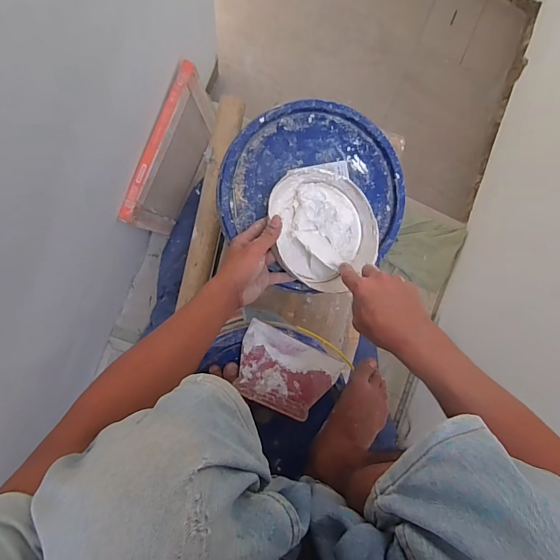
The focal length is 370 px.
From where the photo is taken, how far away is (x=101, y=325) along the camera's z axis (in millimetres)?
1493

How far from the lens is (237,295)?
50.0cm

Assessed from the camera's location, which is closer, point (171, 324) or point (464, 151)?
point (171, 324)

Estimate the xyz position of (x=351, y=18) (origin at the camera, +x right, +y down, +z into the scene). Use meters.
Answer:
(0.377, -1.377, 1.923)

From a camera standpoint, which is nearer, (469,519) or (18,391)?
(469,519)

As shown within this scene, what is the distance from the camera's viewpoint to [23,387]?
37.74 inches

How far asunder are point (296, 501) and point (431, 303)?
1.82 m

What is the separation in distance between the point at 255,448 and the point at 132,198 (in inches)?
44.09

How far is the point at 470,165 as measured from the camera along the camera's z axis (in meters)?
1.97

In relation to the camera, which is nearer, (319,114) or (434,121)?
(319,114)

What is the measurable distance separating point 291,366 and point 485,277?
1.39 m

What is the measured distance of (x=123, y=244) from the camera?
1609 millimetres

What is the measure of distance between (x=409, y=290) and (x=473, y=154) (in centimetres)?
189.5

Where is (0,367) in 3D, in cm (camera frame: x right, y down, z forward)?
(-63.2, 19.7, 82.6)

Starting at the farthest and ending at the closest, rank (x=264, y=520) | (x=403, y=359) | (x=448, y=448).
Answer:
(x=403, y=359)
(x=448, y=448)
(x=264, y=520)

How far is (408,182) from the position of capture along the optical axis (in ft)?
6.94

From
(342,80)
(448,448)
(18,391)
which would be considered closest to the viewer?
(448,448)

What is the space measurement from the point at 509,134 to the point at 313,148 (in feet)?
5.89

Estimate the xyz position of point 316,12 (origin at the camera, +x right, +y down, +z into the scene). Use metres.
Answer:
(0.189, -1.397, 1.907)

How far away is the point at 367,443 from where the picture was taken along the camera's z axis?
1.891 ft

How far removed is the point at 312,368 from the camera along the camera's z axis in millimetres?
599

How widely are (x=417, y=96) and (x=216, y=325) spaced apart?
1993 mm

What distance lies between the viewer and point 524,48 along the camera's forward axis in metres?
1.89
